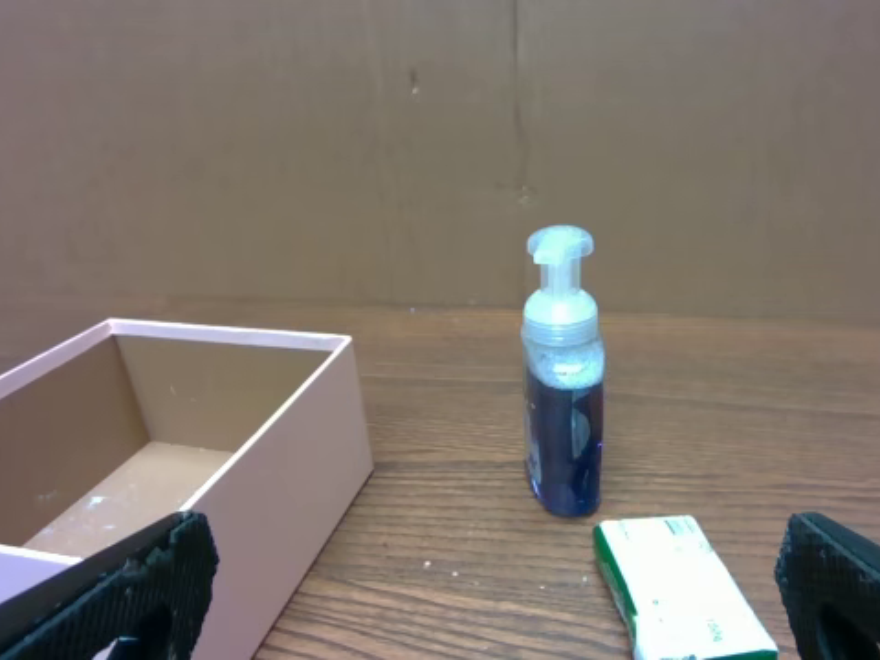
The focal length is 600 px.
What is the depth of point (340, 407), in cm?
35.0
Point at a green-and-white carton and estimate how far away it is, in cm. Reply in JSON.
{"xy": [686, 613], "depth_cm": 26.0}
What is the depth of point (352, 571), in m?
0.330
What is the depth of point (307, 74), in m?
0.582
